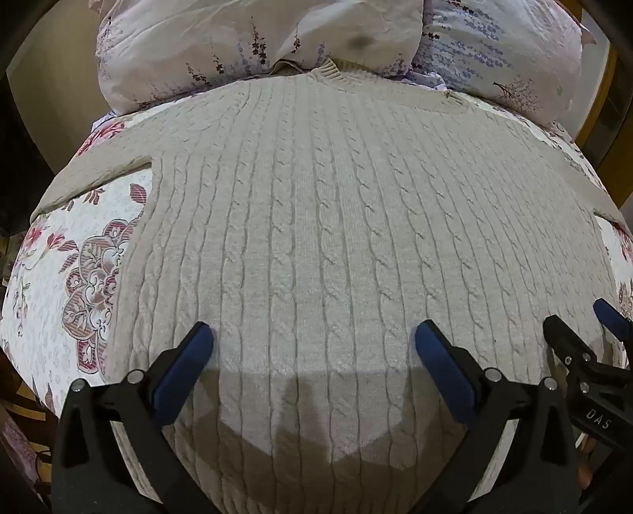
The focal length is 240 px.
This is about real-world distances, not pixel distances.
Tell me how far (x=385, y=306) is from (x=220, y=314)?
0.077 metres

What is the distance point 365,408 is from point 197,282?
0.099 metres

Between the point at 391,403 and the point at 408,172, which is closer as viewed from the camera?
the point at 391,403

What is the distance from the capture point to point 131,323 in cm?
10.0

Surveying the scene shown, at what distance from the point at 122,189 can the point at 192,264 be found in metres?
0.132

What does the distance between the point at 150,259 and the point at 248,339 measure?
77 millimetres

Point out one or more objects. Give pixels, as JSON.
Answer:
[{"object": "floral quilt", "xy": [59, 277]}, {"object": "beige cable-knit sweater", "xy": [317, 222]}]

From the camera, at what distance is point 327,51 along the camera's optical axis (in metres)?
0.244

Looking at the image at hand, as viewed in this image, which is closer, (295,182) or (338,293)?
(338,293)

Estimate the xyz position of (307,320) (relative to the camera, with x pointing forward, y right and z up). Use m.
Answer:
(0.105, -0.003, -0.027)

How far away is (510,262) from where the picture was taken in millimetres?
114

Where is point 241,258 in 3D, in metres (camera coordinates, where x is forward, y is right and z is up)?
(0.120, -0.037, 0.001)

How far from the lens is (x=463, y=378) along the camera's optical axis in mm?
63

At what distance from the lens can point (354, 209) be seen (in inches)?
5.30

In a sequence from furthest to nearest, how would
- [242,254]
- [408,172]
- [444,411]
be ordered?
[408,172]
[242,254]
[444,411]

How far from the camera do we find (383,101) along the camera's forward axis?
0.717 ft

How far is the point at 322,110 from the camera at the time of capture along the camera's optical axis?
0.197 metres

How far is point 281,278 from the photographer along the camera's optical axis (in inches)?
4.51
